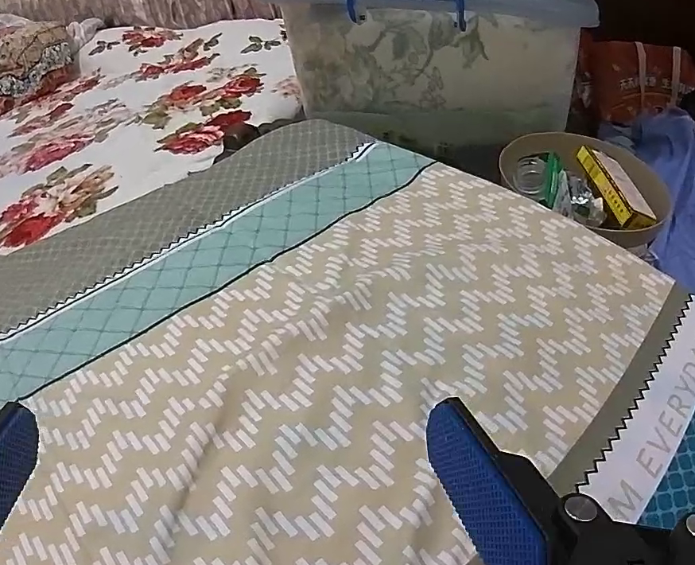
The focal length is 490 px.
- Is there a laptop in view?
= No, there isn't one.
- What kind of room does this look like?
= A bedroom
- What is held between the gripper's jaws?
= Nothing
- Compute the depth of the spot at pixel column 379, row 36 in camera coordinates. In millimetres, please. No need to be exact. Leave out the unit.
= 589
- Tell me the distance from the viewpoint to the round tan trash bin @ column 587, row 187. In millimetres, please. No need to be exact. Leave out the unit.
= 504
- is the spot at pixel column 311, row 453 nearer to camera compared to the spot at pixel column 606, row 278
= Yes.
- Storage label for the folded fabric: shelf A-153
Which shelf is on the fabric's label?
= The label says shelf A-153.
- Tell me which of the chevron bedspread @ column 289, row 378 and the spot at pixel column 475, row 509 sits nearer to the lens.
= spot at pixel column 475, row 509
